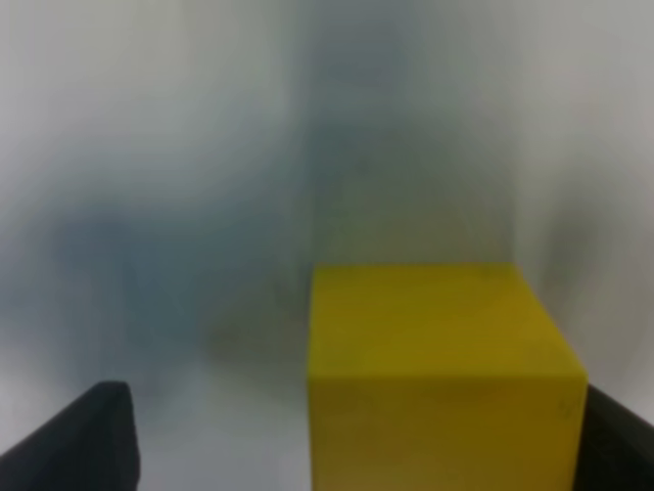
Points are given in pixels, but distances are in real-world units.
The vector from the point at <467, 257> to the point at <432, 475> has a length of 5 cm.
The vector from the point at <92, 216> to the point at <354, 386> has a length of 8 cm.
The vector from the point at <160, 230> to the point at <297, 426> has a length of 6 cm.
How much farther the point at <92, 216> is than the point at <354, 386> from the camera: 4 cm.
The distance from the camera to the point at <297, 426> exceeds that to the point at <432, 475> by 6 cm.
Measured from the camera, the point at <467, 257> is 14 cm away.
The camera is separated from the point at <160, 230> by 14 cm.
